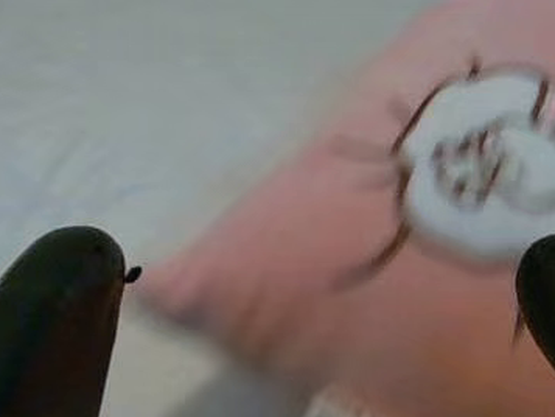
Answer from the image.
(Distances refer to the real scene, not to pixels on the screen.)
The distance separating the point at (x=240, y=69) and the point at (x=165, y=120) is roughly 10.8 cm.
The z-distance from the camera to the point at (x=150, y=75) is 52.5 cm.
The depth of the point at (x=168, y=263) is 21.3 cm.
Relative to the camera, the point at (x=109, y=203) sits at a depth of 37.7 cm.
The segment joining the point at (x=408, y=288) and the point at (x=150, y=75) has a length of 39.6 cm.
